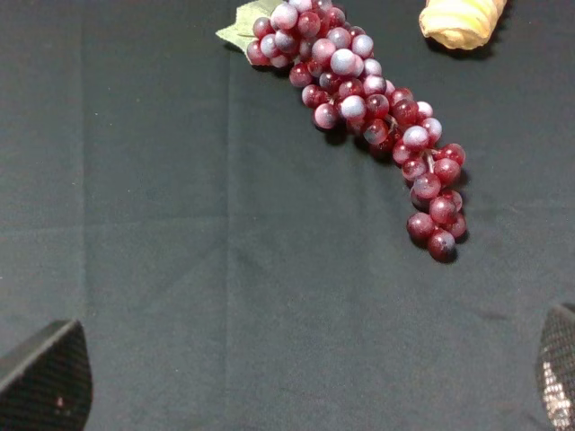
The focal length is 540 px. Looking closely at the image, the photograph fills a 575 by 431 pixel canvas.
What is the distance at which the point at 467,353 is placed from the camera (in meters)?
0.34

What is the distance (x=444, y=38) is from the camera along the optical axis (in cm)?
47.7

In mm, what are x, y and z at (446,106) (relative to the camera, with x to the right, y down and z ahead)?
(132, -88, 455)

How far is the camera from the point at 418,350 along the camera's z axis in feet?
1.13

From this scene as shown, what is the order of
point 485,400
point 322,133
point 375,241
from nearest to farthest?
point 485,400 < point 375,241 < point 322,133

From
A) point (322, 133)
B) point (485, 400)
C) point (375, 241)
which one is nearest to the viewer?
point (485, 400)

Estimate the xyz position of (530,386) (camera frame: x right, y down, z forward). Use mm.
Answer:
(148, 106, 335)

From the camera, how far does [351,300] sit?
0.36 metres

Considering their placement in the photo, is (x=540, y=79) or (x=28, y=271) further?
(x=540, y=79)

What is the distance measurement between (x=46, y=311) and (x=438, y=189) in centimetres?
27.4

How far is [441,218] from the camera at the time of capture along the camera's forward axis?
1.218 ft

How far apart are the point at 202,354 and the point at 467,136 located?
265 mm

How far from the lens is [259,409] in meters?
0.33

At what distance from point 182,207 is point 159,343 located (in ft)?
0.33

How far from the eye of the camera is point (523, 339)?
351 millimetres

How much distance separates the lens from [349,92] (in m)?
0.41

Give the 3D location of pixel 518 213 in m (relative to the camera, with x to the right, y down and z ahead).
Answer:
(0.168, 0.000, 0.400)

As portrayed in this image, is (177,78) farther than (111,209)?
Yes

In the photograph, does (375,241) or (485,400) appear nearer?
(485,400)

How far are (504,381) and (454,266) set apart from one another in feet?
0.26

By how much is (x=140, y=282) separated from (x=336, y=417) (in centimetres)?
15.3

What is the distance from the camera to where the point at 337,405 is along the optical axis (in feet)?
1.07

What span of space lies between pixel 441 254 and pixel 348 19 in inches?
10.02
